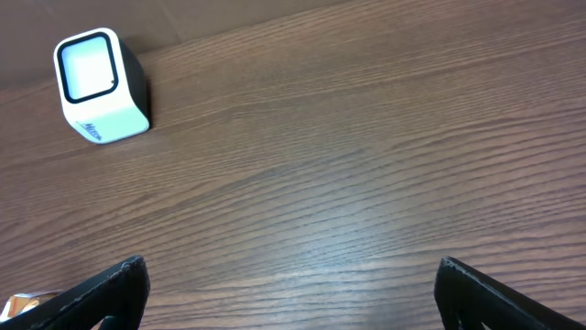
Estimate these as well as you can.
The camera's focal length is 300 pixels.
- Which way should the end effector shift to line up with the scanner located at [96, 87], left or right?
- The answer is left.
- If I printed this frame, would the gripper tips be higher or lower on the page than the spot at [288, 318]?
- The gripper tips are higher in the frame.
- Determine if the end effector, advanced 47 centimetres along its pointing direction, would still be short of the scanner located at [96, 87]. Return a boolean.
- False
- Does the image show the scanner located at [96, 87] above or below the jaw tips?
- In the image, the scanner located at [96, 87] is above the jaw tips.
